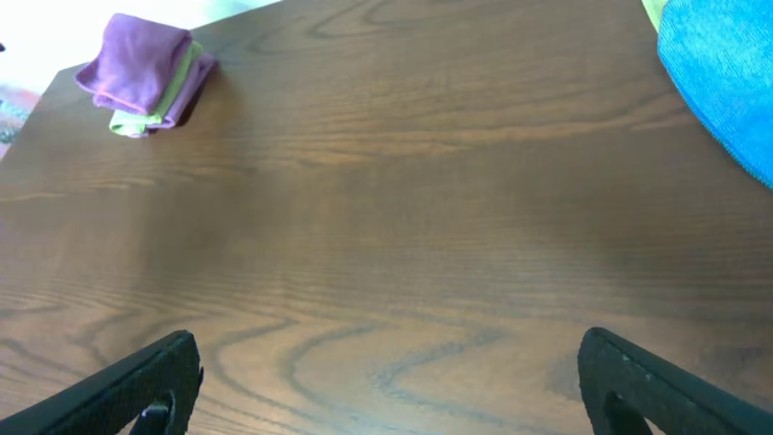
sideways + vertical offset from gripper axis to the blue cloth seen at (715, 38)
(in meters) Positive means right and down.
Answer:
0.282, -0.072
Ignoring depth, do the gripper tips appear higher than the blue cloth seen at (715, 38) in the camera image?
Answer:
no
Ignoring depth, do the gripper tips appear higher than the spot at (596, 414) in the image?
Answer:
yes
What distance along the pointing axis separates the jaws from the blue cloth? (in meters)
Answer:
0.296
